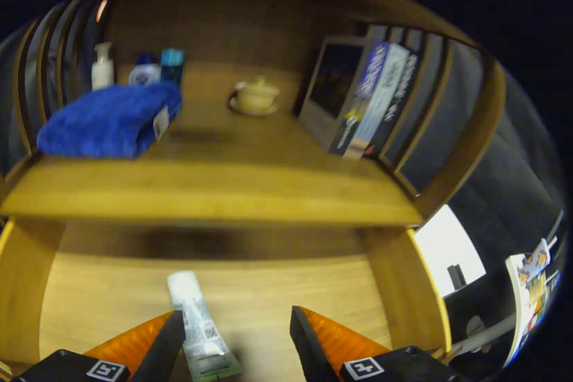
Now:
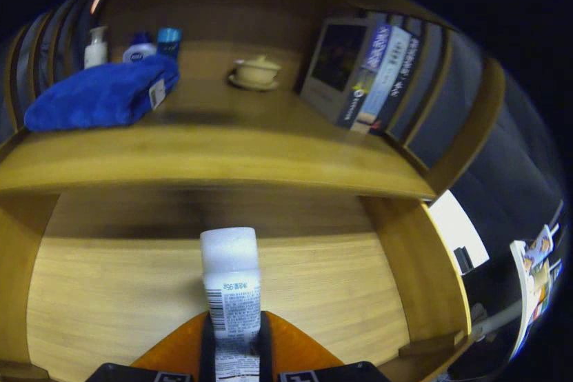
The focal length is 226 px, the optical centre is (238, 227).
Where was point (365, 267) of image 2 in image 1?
[353, 288]
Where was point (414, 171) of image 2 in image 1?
[403, 196]
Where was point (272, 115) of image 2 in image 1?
[268, 145]
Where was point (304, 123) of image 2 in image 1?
[297, 153]
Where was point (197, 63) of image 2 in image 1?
[200, 85]
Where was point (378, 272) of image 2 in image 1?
[367, 292]
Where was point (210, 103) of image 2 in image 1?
[211, 133]
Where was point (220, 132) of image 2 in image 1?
[217, 165]
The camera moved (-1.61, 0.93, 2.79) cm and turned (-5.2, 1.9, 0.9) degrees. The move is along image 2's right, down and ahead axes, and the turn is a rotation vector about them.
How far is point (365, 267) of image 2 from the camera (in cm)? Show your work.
Same point in image 1: (353, 288)
Lens distortion: too large to triangulate
Depth by eye ≈ 27.6 cm
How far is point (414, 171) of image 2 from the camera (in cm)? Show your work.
Same point in image 1: (403, 196)
Lens distortion: too large to triangulate
Depth by eye ≈ 25.5 cm
